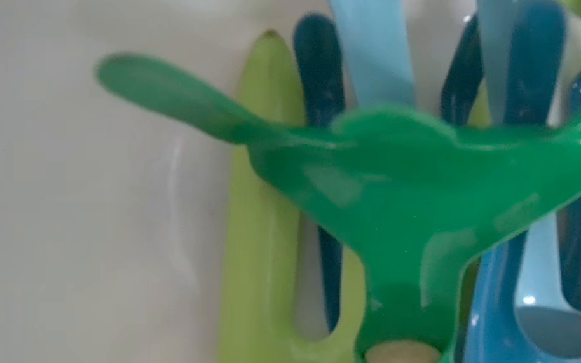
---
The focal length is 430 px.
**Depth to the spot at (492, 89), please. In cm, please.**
8.2 cm

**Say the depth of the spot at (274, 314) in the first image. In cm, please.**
10.0 cm

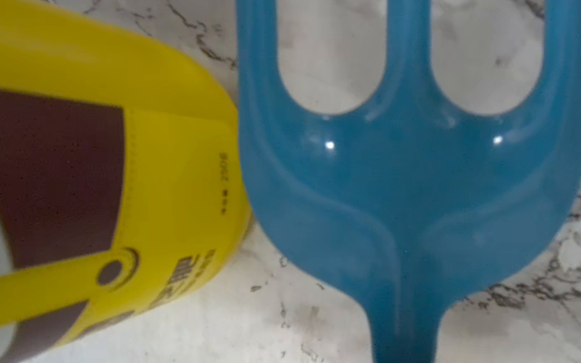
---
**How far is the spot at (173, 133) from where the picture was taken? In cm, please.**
10.6 cm

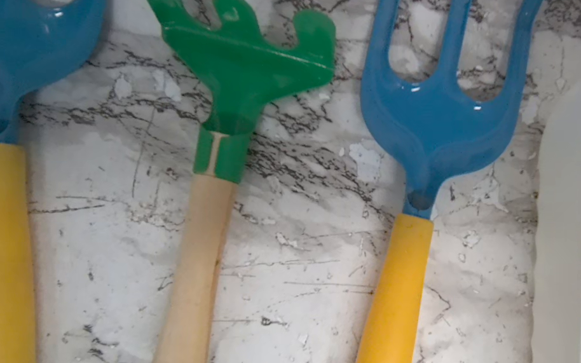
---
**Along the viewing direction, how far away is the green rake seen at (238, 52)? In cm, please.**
19.0 cm

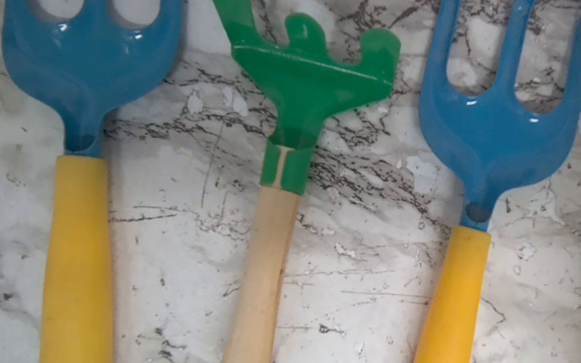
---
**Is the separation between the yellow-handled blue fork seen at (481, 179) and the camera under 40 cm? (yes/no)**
yes

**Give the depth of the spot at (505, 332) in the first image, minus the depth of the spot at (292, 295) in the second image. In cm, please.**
-5.6 cm

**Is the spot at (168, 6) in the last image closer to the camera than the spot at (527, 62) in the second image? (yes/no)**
no

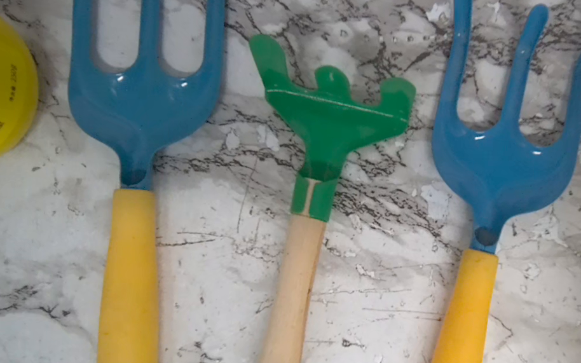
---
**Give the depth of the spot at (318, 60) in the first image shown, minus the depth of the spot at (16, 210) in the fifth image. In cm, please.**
-15.6 cm

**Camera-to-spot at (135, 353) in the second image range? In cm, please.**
17.1 cm

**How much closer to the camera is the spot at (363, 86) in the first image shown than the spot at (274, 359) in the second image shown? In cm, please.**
5.4 cm

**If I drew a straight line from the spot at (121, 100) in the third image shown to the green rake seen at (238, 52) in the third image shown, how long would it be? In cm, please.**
5.4 cm

